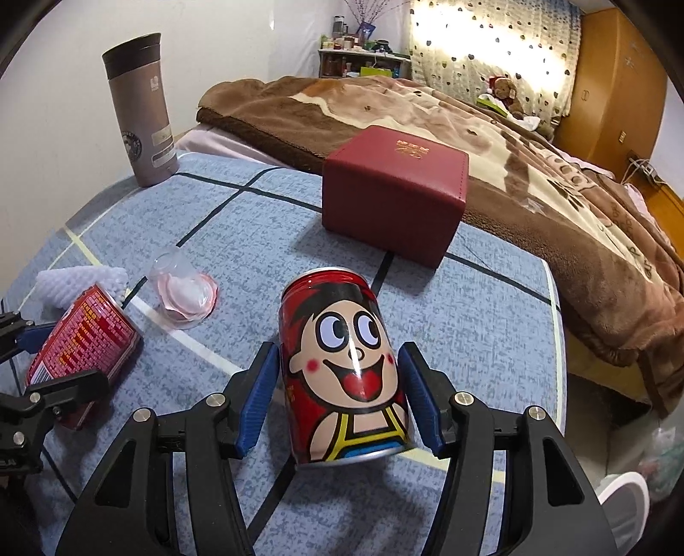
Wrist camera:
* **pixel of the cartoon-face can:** <346, 371>
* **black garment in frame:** No.
